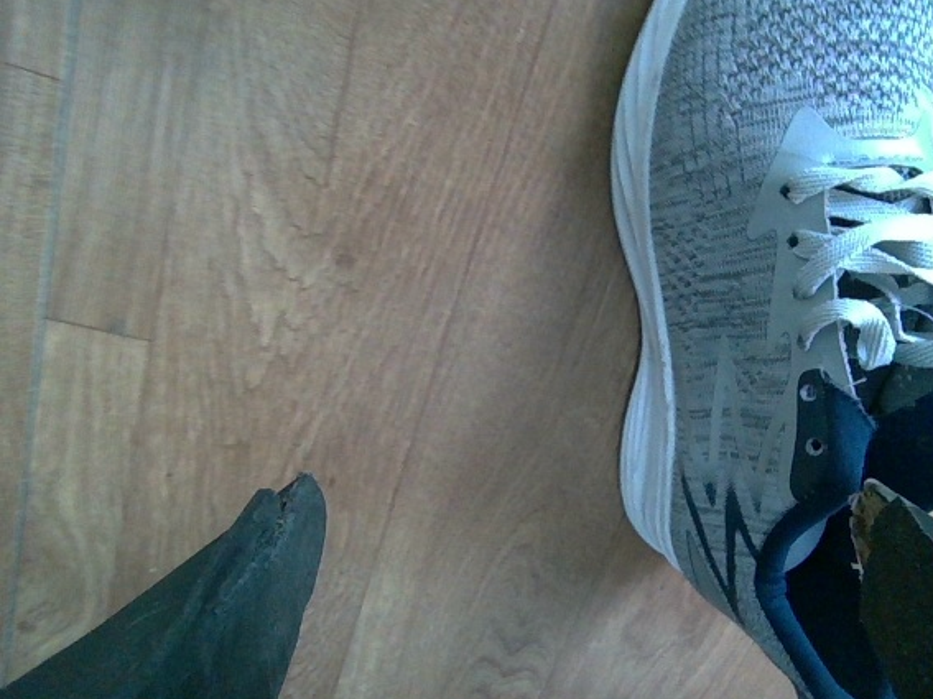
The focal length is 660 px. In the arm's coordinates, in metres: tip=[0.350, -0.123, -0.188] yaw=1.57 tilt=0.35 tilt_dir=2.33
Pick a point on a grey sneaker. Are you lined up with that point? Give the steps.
Grey sneaker: at (742, 288)
Going straight down, the gripper lands at: (436, 297)
Gap right in the picture ≈ 0.081 m
Gap up in the picture ≈ 0.016 m
Picture right, in the arm's axes = (cos(yaw), sin(yaw)) = (cos(1.57), sin(1.57)) = (0.001, 1.000)
Picture up, in the arm's axes = (-sin(yaw), cos(yaw)) = (-1.000, 0.001)
Move = gap right * picture right + gap up * picture up = 0.081 * (0.001, 1.000) + 0.016 * (-1.000, 0.001) = (-0.016, 0.081) m
Target = tip + move = (0.350, -0.123) + (-0.016, 0.081) = (0.334, -0.042) m
Distance to move = sqrt((-0.016)^2 + 0.081^2) = 0.083 m
Lined up (within 0.02 m)? 0.083 >= 0.02, so no
